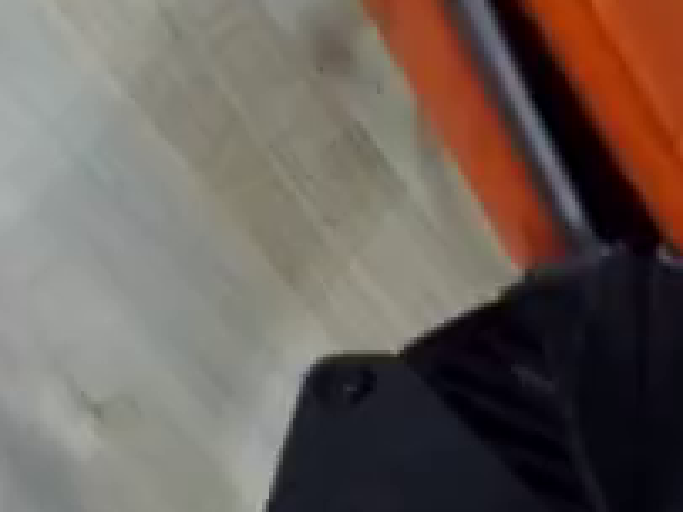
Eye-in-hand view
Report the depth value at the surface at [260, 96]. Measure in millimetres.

I'd say 329 millimetres.

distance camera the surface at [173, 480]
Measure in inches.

14.9 inches.

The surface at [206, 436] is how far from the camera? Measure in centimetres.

I'd say 37.0 centimetres.

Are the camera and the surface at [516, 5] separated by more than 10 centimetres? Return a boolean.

True

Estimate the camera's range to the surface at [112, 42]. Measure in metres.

Depth: 0.339 metres.

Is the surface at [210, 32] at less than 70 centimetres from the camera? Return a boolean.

True

